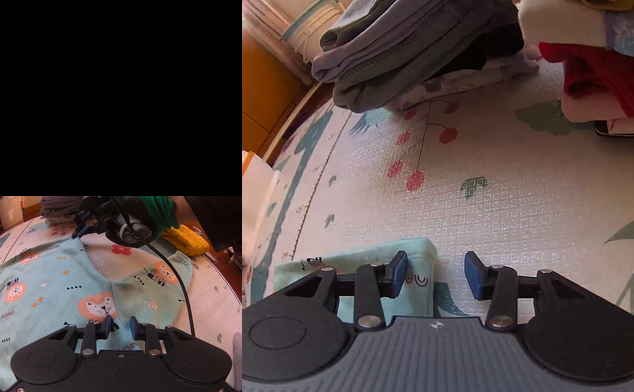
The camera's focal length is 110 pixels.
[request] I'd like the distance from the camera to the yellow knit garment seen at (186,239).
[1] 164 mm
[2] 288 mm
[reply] [2]
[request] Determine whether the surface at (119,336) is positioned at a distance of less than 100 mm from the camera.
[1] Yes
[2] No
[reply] [2]
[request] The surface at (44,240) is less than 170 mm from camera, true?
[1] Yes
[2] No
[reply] [2]
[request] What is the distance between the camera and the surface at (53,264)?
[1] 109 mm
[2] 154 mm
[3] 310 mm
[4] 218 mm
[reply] [4]
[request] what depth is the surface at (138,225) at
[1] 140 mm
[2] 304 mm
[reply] [1]
